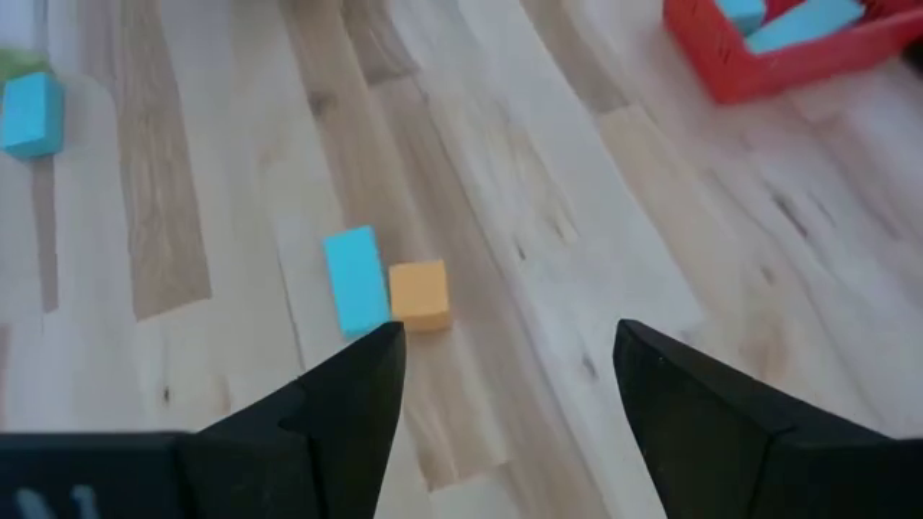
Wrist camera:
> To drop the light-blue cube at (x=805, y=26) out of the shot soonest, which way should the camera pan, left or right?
left
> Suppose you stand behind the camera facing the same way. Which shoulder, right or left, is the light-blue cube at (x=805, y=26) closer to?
right
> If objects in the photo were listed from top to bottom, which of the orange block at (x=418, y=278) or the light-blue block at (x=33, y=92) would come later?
the orange block
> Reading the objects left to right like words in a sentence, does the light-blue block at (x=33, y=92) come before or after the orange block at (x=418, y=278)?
before
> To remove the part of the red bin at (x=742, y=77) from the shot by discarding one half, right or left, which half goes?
right
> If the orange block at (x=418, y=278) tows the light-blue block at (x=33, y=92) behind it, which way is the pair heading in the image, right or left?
right
